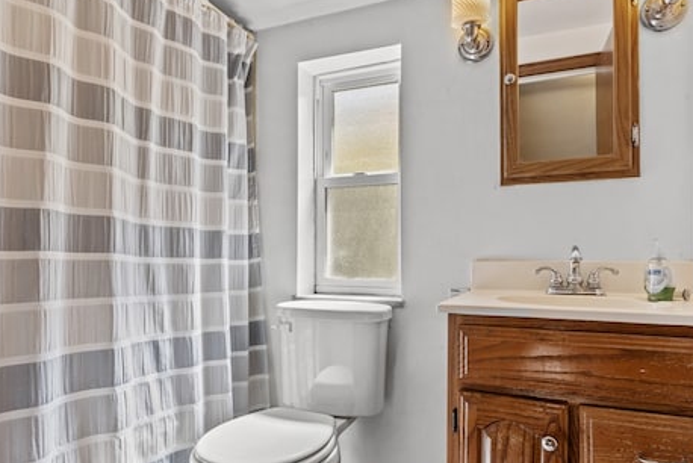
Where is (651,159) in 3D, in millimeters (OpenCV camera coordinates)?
(998, -233, 1387)

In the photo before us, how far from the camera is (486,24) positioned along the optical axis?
5.26 ft

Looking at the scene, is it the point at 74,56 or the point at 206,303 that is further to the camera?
the point at 206,303

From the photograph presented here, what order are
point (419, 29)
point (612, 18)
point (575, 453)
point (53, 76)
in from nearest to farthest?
1. point (575, 453)
2. point (53, 76)
3. point (612, 18)
4. point (419, 29)

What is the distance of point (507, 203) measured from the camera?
1564 millimetres

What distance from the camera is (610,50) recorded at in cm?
145

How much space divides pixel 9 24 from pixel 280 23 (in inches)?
42.7

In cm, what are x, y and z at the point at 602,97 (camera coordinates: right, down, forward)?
(87, -45, 146)

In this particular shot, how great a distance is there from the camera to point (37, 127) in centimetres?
119

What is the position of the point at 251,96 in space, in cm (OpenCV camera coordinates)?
(-43, -61, 205)

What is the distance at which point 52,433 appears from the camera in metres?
1.16

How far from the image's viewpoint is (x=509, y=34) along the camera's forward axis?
158 cm

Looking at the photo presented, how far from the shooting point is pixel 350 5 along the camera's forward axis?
1.85 meters

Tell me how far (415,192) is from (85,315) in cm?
117

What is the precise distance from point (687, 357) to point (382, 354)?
965 millimetres

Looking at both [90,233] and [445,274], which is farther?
[445,274]

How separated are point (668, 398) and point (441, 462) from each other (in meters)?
0.96

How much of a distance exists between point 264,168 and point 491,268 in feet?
3.62

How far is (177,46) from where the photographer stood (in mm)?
1635

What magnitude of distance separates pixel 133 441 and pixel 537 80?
1.82 m

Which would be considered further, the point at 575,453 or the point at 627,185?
the point at 627,185

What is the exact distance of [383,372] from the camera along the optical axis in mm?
1628

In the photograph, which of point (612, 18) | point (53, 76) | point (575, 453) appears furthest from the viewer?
point (612, 18)
